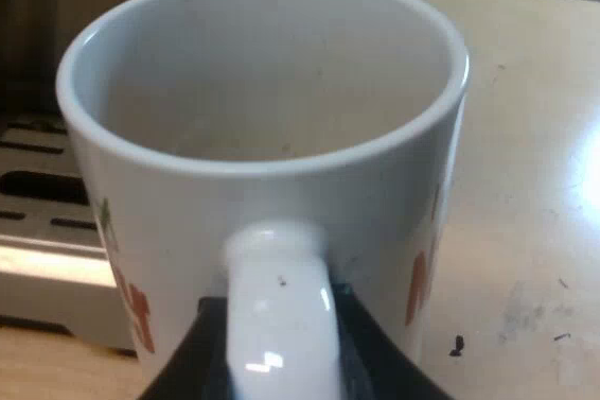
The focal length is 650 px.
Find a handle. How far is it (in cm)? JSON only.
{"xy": [283, 332], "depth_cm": 9.2}
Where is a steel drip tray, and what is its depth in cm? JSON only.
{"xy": [12, 249], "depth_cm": 29.0}
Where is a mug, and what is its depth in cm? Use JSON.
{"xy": [264, 118], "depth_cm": 18.3}
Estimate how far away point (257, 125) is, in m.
0.185
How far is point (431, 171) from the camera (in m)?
0.132
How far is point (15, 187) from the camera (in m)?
0.325
